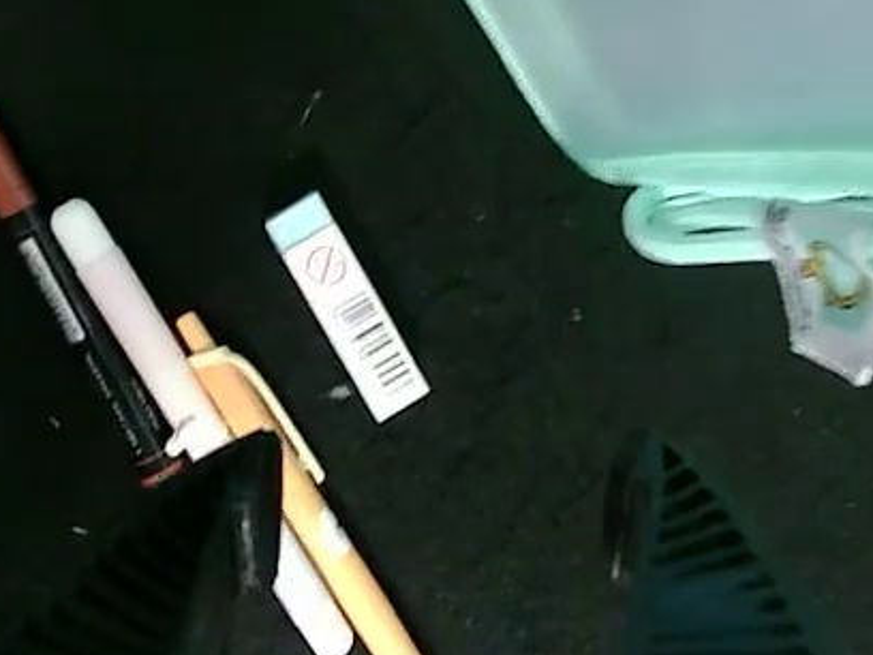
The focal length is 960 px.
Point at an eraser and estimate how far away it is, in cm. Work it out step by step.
Position in the image: (349, 307)
Edges: (289, 205), (405, 407)
Apparent size = √((405 − 289)² + (407 − 205)²) = 233 px
Physical size ≈ 6.5 cm
Distance from the camera = focal length × physical size / apparent size = 960 × 6.5 / 233 = 26.8 cm
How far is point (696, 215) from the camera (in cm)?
26.1
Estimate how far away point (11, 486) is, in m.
0.259
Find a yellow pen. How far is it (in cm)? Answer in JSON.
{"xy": [341, 593], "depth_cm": 27.0}
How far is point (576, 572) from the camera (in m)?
0.286
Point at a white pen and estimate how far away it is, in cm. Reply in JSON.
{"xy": [148, 347], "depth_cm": 25.3}
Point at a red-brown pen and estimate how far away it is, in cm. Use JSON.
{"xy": [41, 272], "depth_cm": 25.0}
